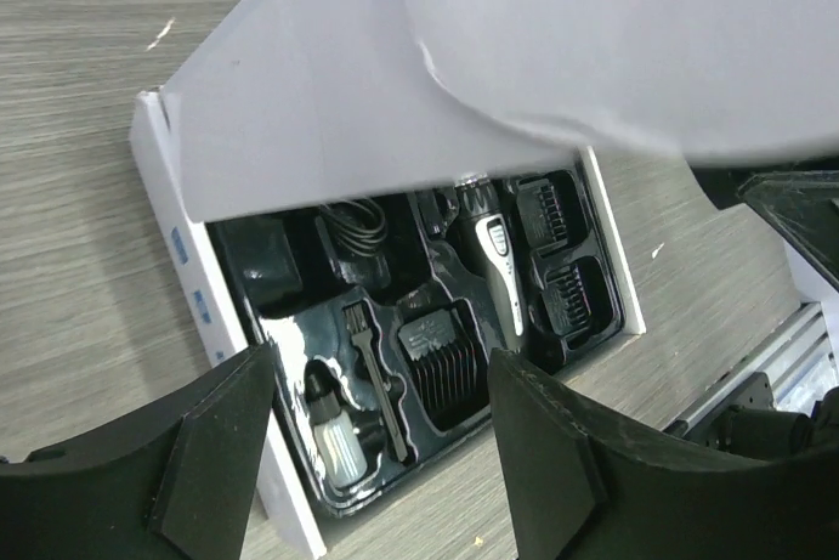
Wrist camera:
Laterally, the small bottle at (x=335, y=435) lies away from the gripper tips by 2.1 centimetres left.
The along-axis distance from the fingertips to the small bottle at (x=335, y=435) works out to 2.3 centimetres.
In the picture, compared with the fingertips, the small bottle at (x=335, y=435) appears lower.
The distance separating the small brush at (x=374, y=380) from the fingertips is 10.9 centimetres.
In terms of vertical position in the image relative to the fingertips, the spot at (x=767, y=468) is further down.
